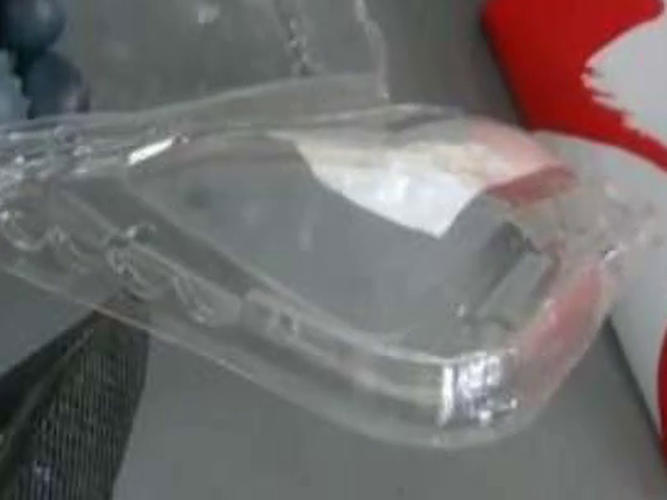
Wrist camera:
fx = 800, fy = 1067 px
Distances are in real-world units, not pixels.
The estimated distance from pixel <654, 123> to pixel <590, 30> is 5 cm.
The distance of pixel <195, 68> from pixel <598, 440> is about 26 cm.
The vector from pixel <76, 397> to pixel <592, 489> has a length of 33 cm.
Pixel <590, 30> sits 44 cm from the camera.
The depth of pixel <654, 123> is 42 cm.
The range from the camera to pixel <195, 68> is 27 cm.
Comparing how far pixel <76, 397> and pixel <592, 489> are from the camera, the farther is pixel <592, 489>.
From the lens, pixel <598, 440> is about 41 cm away.
